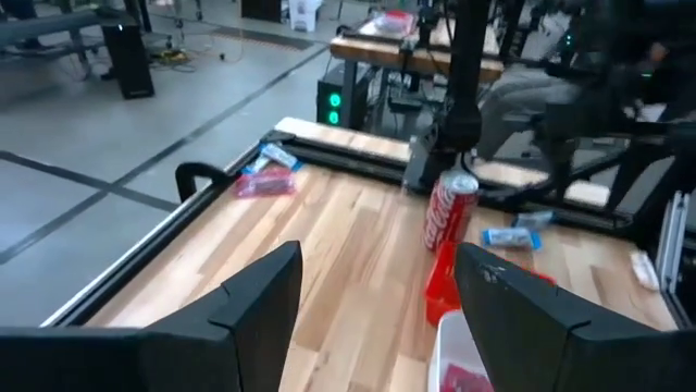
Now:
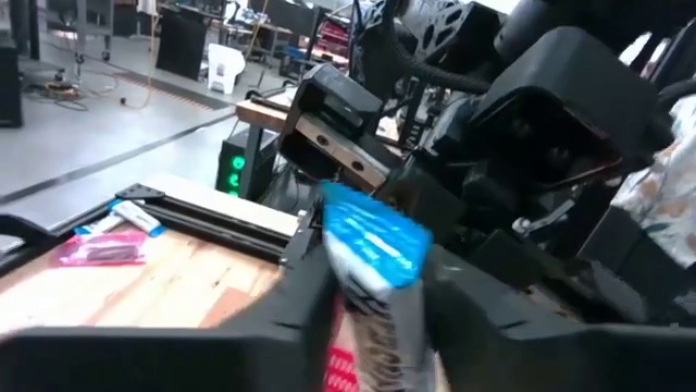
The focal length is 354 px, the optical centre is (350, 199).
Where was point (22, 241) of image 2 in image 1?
[211, 181]
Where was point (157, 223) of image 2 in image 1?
[295, 160]
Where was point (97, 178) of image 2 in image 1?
[218, 130]
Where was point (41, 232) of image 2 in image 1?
[221, 173]
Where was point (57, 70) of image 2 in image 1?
[166, 38]
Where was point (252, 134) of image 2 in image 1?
[348, 70]
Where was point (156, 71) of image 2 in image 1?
[242, 20]
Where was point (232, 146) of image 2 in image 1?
[328, 85]
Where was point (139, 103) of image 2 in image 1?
[236, 56]
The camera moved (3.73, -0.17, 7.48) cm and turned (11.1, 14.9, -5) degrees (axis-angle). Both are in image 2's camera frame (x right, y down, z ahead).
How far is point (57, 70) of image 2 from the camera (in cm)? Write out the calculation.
In image 1: (166, 38)
Lens distortion: small
With the camera's turn undone = (166, 38) rotated by (-11.1, -14.9, 5) degrees = (64, 73)
Parallax in x = 64 − 57 = 7 px, too small to triangulate
Estimated depth ≈ 388.3 cm
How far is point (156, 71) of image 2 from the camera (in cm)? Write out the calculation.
In image 1: (242, 20)
Lens distortion: small
With the camera's turn undone = (242, 20) rotated by (-11.1, -14.9, 5) degrees = (159, 72)
Parallax in x = 159 − 156 = 3 px, too small to triangulate
Estimated depth ≈ 509.2 cm
